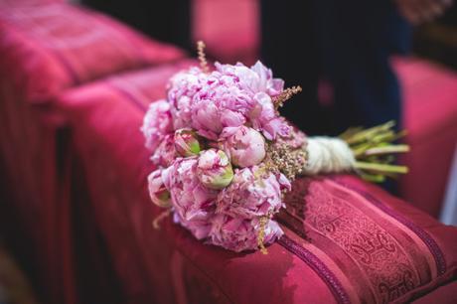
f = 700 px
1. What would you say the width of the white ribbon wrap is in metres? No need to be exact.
0.05 meters
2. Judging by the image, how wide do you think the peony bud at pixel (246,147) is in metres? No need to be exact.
0.04 meters
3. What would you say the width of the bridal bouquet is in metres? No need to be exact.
0.22 meters
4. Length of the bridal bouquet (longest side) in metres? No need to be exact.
0.30 meters
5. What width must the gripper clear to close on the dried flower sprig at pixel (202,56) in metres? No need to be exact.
0.01 meters
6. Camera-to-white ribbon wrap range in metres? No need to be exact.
0.98 meters
